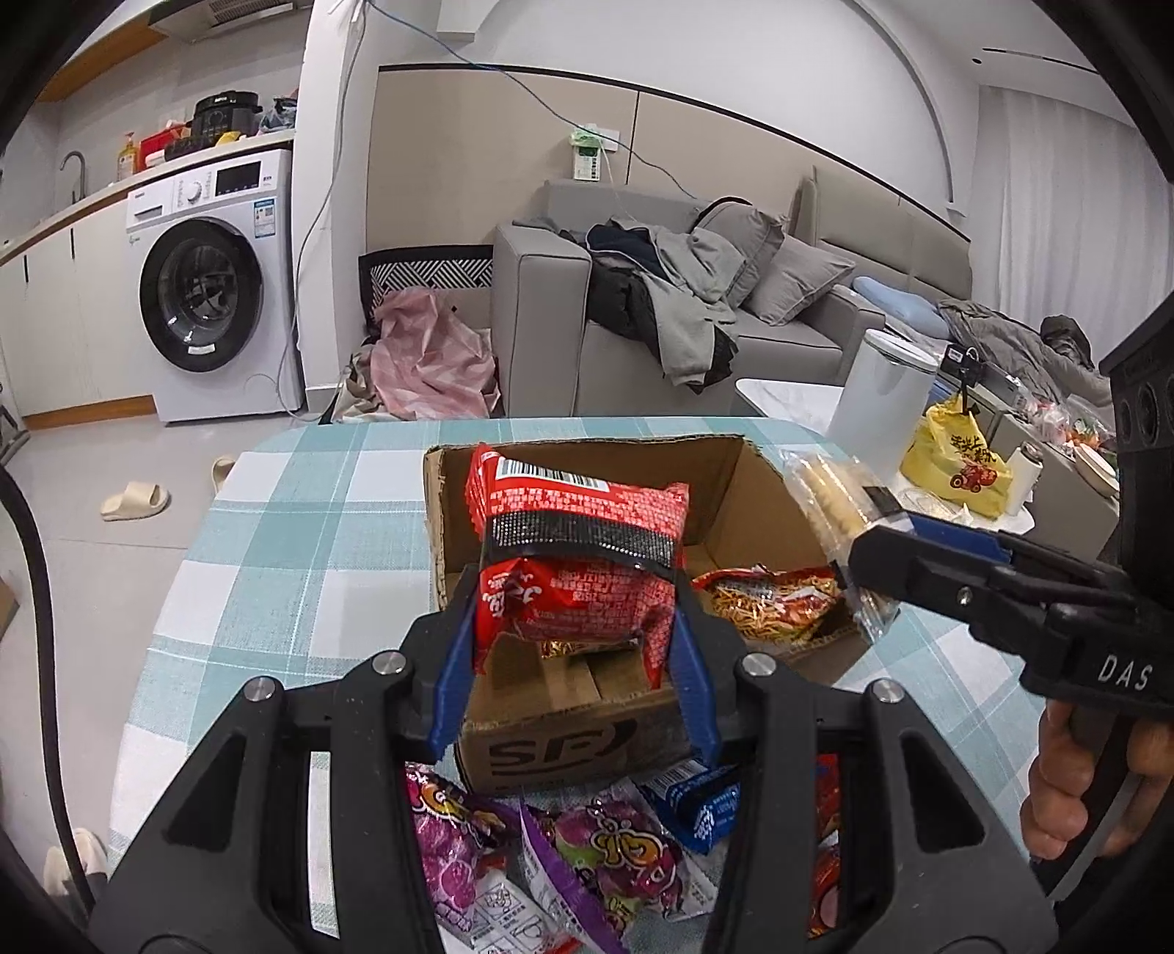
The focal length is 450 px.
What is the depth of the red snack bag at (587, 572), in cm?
10.8
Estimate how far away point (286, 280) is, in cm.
136.4
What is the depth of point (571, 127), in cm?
172.7
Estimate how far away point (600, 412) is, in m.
1.711
